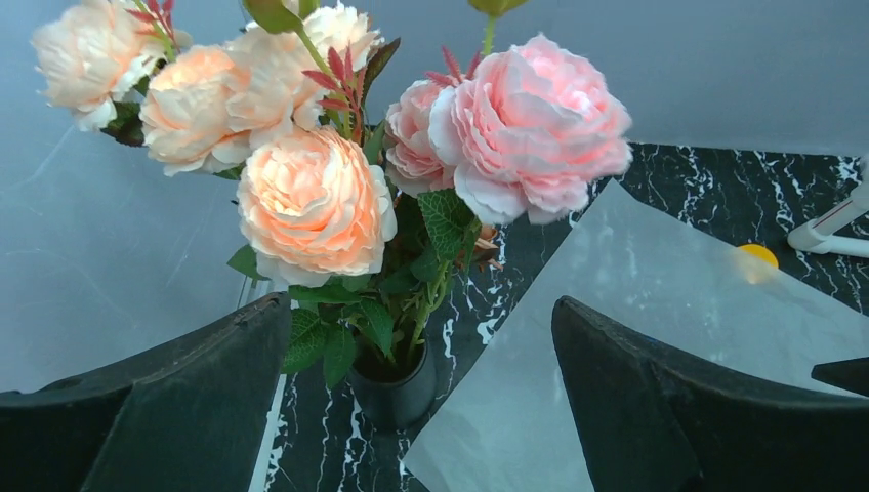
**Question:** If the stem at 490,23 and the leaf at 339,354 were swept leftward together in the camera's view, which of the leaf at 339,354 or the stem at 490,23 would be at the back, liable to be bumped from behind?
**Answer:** the stem

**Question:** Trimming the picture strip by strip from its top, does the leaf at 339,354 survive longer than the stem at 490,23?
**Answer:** yes

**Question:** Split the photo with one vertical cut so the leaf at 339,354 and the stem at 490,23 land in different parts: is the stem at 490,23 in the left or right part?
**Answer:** right

